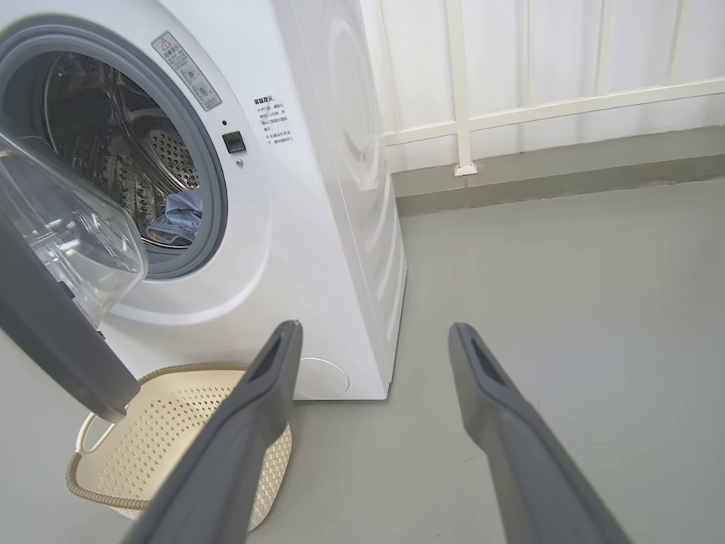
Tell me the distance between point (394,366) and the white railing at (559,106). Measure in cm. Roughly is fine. 93cm
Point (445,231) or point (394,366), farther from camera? Point (445,231)
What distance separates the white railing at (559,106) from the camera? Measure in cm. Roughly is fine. 108cm
